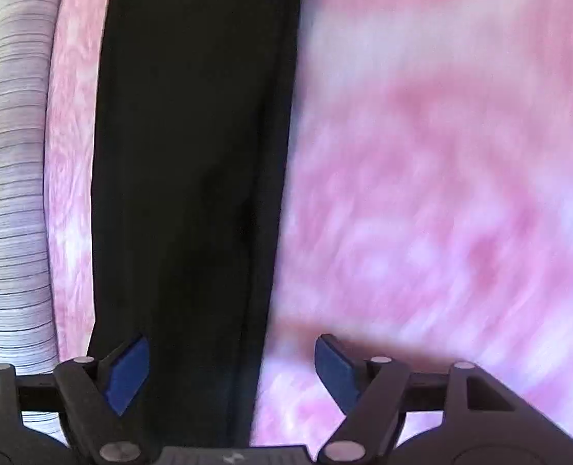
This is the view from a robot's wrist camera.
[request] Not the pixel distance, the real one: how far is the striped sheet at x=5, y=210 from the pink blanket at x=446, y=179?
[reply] 498 mm
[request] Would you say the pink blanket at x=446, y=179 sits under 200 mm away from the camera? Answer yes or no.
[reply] Yes
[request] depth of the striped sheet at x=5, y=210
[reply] 396 mm
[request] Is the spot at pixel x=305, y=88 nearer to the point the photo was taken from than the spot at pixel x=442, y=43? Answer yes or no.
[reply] No
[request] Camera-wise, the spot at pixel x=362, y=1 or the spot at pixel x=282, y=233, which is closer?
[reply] The spot at pixel x=362, y=1
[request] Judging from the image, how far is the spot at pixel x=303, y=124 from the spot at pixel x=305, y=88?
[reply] 14 mm
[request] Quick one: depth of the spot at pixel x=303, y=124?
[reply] 139 mm
